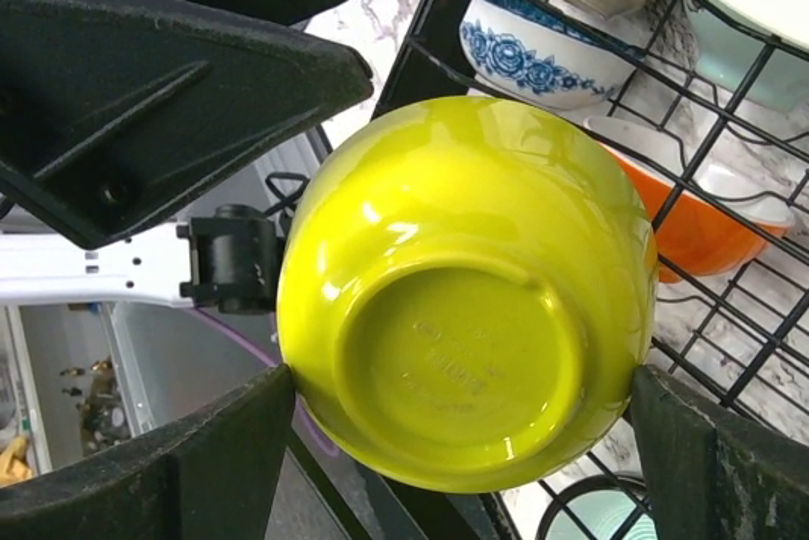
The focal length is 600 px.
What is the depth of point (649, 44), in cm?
37.8
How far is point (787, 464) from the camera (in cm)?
8.1
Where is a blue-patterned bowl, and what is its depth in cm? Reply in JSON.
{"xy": [538, 53], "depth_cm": 32.1}
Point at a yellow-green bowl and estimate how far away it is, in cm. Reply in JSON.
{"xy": [462, 302], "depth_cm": 13.4}
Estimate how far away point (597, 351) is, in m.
0.140
